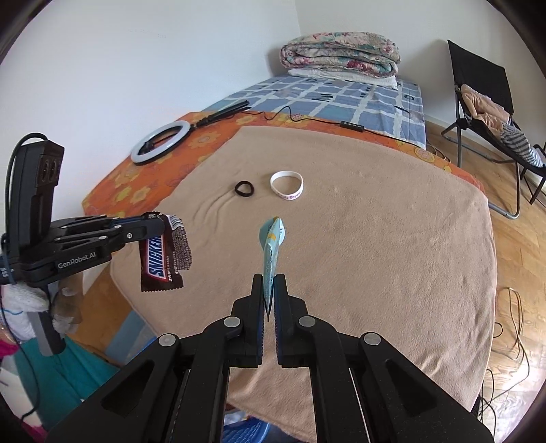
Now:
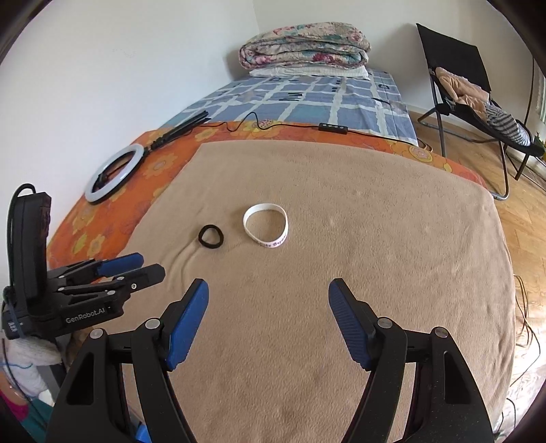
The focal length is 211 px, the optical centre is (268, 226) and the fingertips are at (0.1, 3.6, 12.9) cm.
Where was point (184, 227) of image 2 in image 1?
[223, 182]
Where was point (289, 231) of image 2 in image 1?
[303, 191]
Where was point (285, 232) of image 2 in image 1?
[300, 191]
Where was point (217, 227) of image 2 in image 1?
[250, 183]
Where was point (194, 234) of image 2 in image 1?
[231, 187]
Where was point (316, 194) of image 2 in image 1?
[327, 170]
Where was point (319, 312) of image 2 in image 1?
[316, 245]
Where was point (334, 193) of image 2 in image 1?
[342, 171]
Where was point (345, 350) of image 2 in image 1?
[332, 274]
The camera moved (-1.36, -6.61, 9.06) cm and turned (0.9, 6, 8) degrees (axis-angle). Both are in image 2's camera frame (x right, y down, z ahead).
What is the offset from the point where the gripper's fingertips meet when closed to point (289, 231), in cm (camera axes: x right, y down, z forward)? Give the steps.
In image 1: (303, 191)
Lens distortion: small
Without the rotation = (303, 191) rotated by (-0.9, -6, -8) degrees = (276, 192)
Shift in y = 192 − 231 = -39 px
Pixels from centre = 192 − 226 = -34 px
Depth = (focal length × move down − pixels from centre × move ahead) / shift = (211 × (-6.61) − (-34) × 9.06) / (-39) = (-1394.71 − (-308.04)) / (-39) = -1086.67 / (-39) = 27.9 cm
Right of the camera = (x − centre x) × depth / focal length = (289 − 268) × 27.9 / 211 = 2.8 cm
Down from the camera = (y − centre y) × depth / focal length = (231 − 226) × 27.9 / 211 = 0.7 cm
Offset = (right, down, depth) − fingertips = (2.8, 0.7, 27.9) − (0.1, 3.6, 12.9) = (2.7, -2.9, 15.0) cm
Between the fingers? no
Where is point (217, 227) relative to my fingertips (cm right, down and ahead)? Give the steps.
In image 1: (250, 183)
Lens distortion: small
Without the rotation = (250, 183) rotated by (-0.9, -6, -8) degrees = (222, 190)
Shift in y = 190 − 227 = -37 px
Pixels from centre = 190 − 226 = -36 px
Depth = (focal length × move down − pixels from centre × move ahead) / shift = (211 × (-6.61) − (-36) × 9.06) / (-37) = (-1394.71 − (-326.16)) / (-37) = -1068.55 / (-37) = 28.9 cm
Right of the camera ≈ -7.2 cm
Down from the camera ≈ 0.2 cm
Offset = (right, down, depth) − fingertips = (-7.2, 0.2, 28.9) − (0.1, 3.6, 12.9) = (-7.3, -3.4, 16.0) cm
Between the fingers? no
